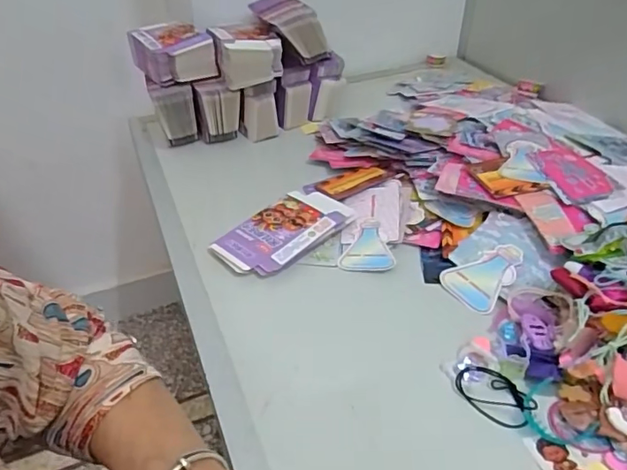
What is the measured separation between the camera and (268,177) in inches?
30.77

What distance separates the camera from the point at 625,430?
0.39m

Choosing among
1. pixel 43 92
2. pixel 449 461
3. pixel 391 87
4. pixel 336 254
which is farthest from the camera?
pixel 43 92

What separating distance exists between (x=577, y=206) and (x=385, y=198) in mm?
198

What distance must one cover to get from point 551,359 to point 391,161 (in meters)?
0.31

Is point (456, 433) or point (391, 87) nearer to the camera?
point (456, 433)

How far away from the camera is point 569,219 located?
0.52 m

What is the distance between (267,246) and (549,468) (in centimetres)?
31.9

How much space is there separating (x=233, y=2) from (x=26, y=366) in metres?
0.95

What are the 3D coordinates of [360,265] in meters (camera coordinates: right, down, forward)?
(0.049, 0.032, 0.541)

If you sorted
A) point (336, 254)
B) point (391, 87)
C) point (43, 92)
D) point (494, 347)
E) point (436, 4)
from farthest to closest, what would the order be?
point (436, 4) → point (43, 92) → point (391, 87) → point (336, 254) → point (494, 347)

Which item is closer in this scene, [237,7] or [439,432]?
[439,432]

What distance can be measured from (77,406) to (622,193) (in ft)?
1.76

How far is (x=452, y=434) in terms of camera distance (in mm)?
395

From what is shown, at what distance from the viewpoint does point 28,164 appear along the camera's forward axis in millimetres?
1054

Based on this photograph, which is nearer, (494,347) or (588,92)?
(494,347)

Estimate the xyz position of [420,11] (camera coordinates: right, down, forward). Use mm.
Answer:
(237, -498, 1152)

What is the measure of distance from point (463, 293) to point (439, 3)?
0.84 m

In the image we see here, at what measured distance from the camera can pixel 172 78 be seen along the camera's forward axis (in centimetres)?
70.9

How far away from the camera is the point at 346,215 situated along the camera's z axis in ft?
1.92

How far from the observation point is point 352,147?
69.3 cm

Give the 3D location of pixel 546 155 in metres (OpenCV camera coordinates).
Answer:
(0.261, -0.090, 0.593)

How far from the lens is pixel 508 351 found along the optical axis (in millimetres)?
454
